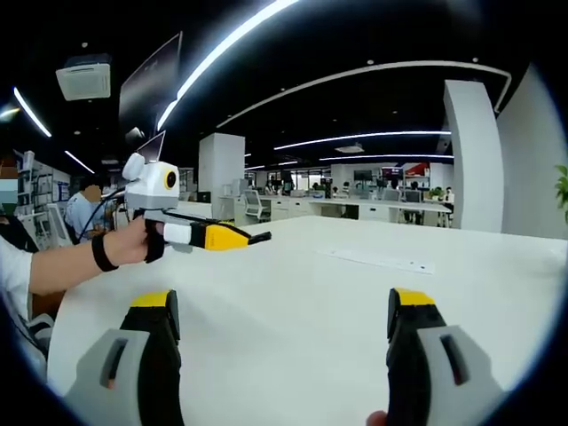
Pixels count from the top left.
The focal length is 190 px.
The thin paper strip at (377, 261) lies at roughly 0.39 metres from the camera.
Relative to the camera, the white table at (293, 284) sits at a depth of 0.31 metres.
Looking through the camera, pixel (382, 343) is about 0.14 metres away.
Between pixel (356, 165) and pixel (198, 100), the greater distance from the camera belongs to pixel (356, 165).
